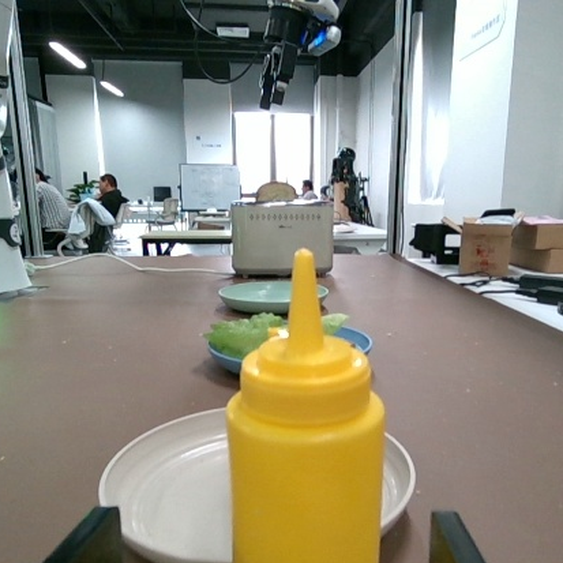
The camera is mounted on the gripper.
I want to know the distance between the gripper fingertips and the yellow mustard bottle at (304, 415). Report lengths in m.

0.046 m

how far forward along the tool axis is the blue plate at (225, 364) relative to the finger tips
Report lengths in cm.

41.2 cm

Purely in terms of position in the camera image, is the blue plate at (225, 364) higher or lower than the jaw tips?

higher

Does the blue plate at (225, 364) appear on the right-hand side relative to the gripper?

nope

